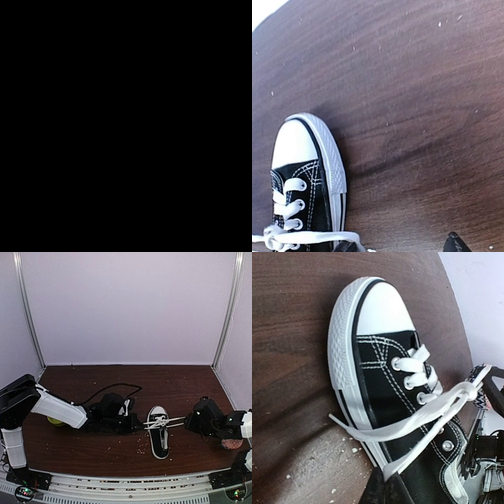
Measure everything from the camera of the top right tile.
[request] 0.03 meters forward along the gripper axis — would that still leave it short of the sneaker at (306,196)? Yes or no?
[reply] yes
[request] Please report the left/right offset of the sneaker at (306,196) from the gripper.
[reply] 7.9 centimeters left, approximately.
